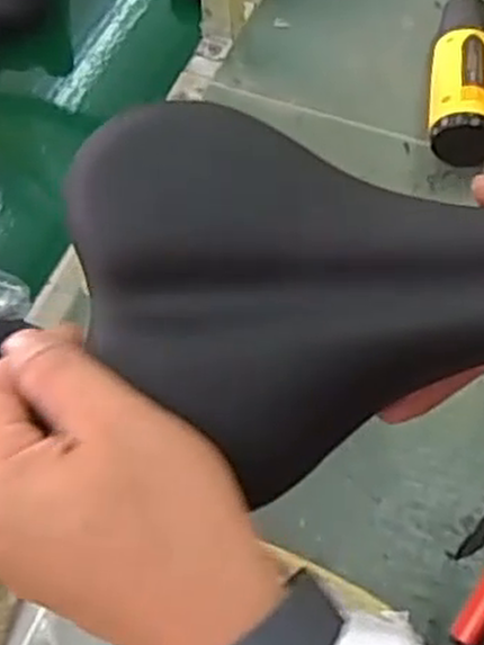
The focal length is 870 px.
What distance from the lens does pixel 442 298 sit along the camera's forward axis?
32.7cm

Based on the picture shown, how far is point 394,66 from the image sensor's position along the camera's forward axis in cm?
103.7

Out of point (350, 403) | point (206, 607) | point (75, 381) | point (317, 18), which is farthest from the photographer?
point (317, 18)

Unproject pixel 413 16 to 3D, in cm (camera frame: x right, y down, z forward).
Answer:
(21.6, -38.4, 107.0)

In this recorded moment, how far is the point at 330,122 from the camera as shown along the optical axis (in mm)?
1001

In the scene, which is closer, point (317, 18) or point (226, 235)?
point (226, 235)

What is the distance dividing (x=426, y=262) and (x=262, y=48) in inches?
32.03

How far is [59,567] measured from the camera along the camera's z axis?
0.941 ft

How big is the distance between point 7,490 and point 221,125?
0.544 feet

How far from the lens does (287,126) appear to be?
39.29 inches

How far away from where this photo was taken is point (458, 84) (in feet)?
3.063

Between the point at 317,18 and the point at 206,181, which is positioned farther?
the point at 317,18

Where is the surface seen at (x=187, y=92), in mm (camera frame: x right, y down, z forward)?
(-66, -279, 1036)

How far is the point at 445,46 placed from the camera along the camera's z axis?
96.7 cm

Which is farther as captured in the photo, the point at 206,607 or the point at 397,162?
the point at 397,162

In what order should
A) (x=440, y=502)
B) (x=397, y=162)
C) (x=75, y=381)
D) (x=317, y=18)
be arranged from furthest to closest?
(x=317, y=18) → (x=397, y=162) → (x=440, y=502) → (x=75, y=381)

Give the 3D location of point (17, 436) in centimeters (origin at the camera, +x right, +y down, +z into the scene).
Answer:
(-7.7, 3.8, 30.2)

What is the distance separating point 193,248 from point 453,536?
52.6 cm

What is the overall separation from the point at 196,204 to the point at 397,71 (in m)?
0.765

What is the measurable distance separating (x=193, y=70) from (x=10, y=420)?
2.672ft

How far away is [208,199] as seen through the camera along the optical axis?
1.120 feet

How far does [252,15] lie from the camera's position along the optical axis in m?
1.100

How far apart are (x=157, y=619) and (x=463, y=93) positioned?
77.1 centimetres
